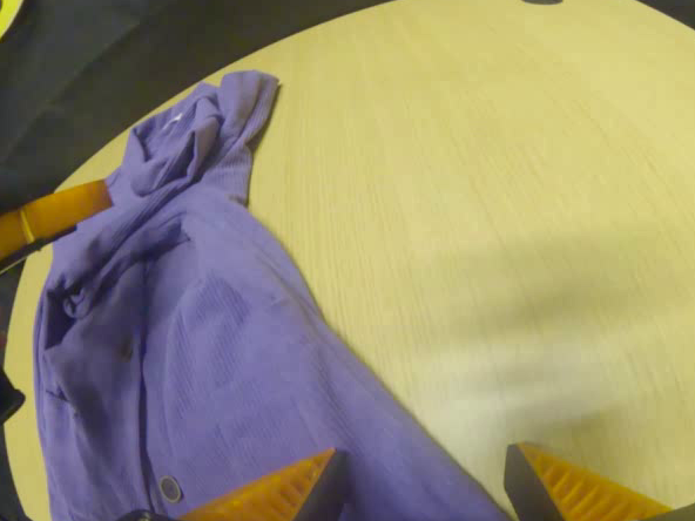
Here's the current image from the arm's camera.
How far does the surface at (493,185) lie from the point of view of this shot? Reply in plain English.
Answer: I'd estimate 18.7cm.
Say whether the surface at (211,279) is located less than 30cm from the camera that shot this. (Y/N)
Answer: Y
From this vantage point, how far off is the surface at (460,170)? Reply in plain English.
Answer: Looks like 20.2cm.
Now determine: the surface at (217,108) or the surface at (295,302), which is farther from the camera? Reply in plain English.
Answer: That would be the surface at (217,108).
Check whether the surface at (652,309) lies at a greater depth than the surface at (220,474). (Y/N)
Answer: N
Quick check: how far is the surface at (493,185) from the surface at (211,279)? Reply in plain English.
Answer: About 16.6cm, straight-line.
